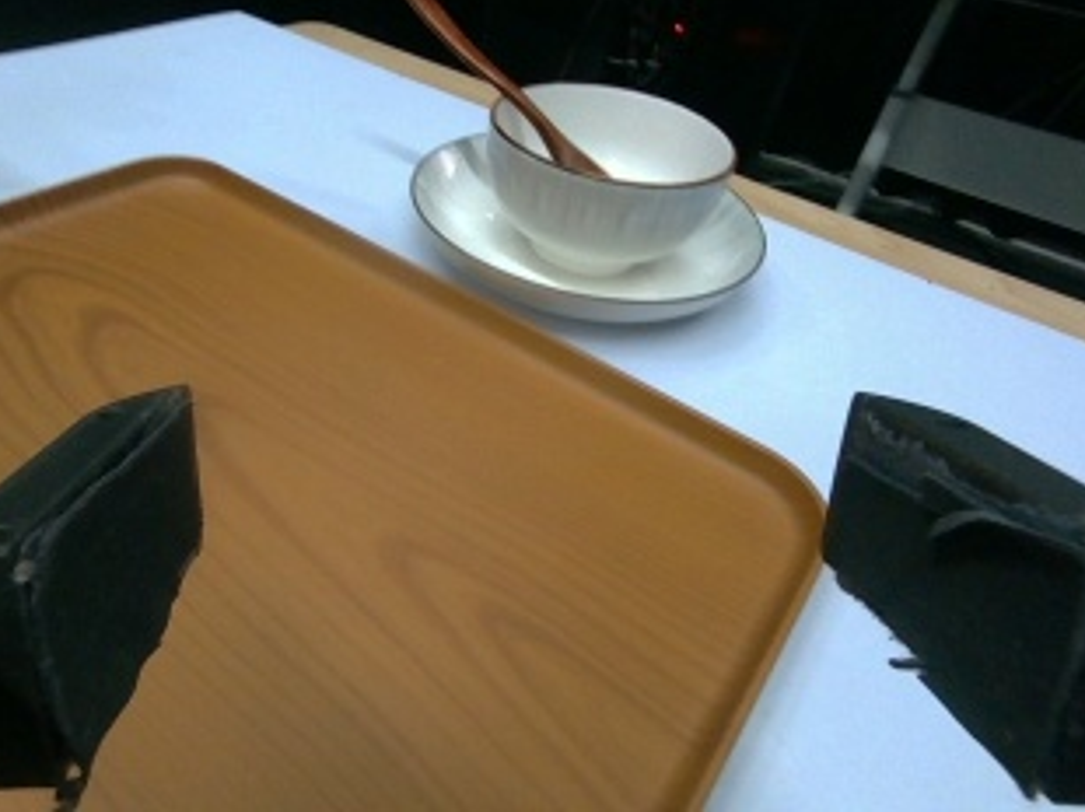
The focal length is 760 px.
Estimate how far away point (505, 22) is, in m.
1.837
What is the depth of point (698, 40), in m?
2.032
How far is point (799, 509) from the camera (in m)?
0.272
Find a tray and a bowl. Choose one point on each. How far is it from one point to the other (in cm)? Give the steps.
Tray: at (495, 582), depth ~ 24.0 cm
Bowl: at (600, 225), depth ~ 33.2 cm
Gap in the image plane ~ 14.3 cm
Depth gap = 33.2 - 24.0 = 9.2 cm
Distance = sqrt(gap in the image plane**2 + depth gap**2) = sqrt(14.3**2 + 9.2**2) = 17.0 cm
